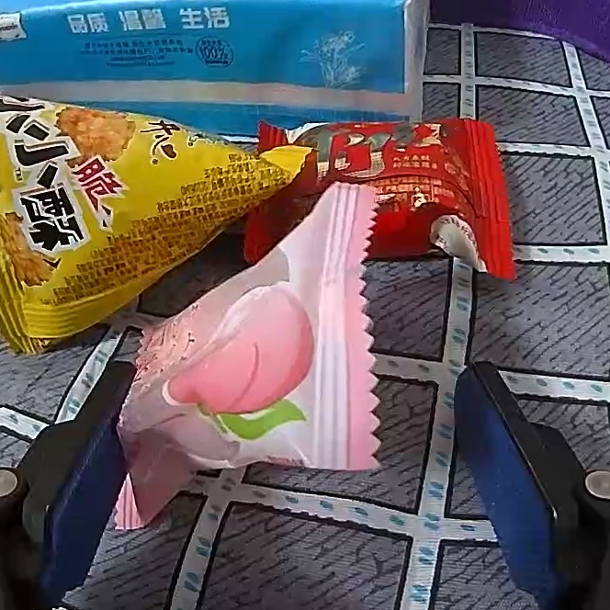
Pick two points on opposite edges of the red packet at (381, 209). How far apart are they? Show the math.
True size ≈ 3.6 cm
Endpoints: (379, 259), (387, 123)
Size in pixels = √((387 − 379)² + (259 − 123)²) = 136 px
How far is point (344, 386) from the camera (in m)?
0.086
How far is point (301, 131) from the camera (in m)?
0.158
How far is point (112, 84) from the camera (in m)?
0.179
